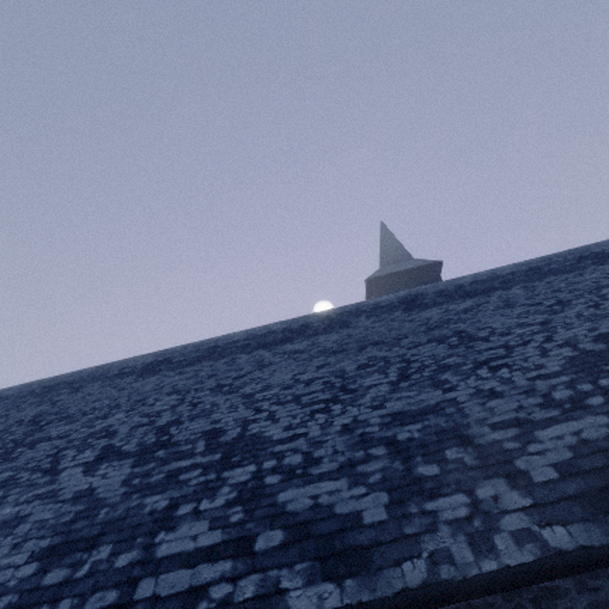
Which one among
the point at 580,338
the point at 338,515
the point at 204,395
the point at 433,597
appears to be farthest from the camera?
the point at 204,395

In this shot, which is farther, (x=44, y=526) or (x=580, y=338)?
(x=580, y=338)

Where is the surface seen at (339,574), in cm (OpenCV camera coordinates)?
(36, 273, 427)

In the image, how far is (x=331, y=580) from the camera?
4.23 metres

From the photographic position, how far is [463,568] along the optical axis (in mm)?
3897

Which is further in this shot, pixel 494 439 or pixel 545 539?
pixel 494 439

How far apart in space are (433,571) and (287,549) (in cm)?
165

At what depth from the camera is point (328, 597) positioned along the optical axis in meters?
4.05

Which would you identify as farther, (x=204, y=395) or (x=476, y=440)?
(x=204, y=395)

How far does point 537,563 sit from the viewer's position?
371 cm

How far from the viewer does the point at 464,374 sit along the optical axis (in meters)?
7.49

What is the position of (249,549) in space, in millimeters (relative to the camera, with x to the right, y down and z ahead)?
(-613, 2805, 4952)

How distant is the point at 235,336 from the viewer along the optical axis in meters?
12.6

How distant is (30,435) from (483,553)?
31.4ft

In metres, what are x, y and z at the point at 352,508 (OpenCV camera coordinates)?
(0.58, 2.44, 5.10)

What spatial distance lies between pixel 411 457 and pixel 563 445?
1882 millimetres

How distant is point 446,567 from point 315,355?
6572 millimetres

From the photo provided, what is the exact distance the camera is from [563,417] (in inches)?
220

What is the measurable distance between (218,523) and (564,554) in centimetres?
391

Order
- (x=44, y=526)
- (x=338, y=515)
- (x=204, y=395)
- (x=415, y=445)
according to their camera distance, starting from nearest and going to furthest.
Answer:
(x=338, y=515) → (x=415, y=445) → (x=44, y=526) → (x=204, y=395)

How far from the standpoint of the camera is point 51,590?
526cm

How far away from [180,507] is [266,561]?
1831 millimetres

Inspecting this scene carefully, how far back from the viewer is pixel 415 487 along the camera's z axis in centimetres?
515
